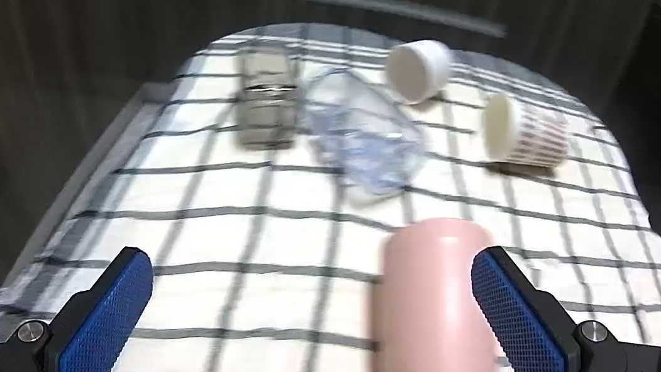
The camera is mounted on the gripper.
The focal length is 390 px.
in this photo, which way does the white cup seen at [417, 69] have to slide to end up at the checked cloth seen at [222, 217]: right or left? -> left
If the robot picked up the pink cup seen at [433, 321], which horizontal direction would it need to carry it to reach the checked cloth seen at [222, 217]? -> left
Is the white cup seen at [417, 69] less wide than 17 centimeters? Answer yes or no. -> Yes.
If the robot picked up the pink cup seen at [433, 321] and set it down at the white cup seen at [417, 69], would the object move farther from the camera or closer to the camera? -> farther
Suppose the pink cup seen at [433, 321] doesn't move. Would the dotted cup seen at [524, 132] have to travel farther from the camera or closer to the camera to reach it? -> closer
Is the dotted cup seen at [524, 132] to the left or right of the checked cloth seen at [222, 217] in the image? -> right
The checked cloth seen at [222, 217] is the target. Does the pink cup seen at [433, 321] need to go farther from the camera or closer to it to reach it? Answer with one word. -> farther
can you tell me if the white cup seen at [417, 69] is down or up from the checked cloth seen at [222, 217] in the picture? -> up
